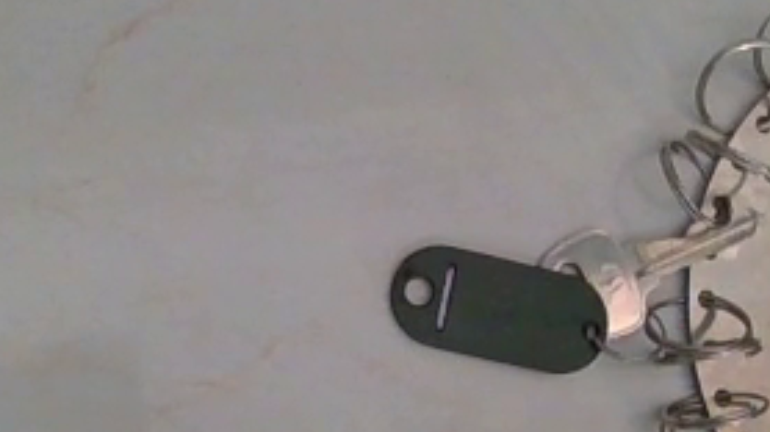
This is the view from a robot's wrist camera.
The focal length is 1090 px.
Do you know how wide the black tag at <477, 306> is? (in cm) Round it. 2 centimeters
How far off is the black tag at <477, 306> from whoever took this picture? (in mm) 234 millimeters
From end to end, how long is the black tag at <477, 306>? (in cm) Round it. 5 centimeters
